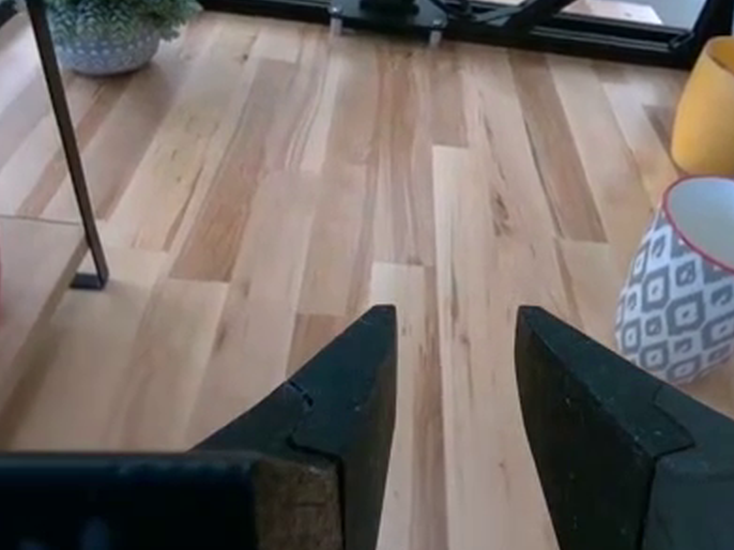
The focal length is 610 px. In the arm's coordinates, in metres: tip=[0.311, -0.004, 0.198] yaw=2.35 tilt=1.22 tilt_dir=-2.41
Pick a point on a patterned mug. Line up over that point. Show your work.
Patterned mug: pixel (712, 288)
Where the gripper would land: below the image
Gap right in the image ≈ 0.155 m
Gap up in the image ≈ 0.142 m
Image right, in the arm's axes = (cos(yaw), sin(yaw)) = (cos(2.35), sin(2.35)) = (-0.703, 0.711)
Image up, in the arm's axes = (-sin(yaw), cos(yaw)) = (-0.711, -0.703)
Move = gap right * image right + gap up * image up = 0.155 * (-0.703, 0.711) + 0.142 * (-0.711, -0.703) = (-0.210, 0.010) m
Goal = tip + move = (0.311, -0.004) + (-0.210, 0.010) = (0.101, 0.006) m
Length of the move = sqrt((-0.210)^2 + 0.010^2) = 0.210 m
Lined up to begin with (within 0.02 m)? 0.210 >= 0.02, so no
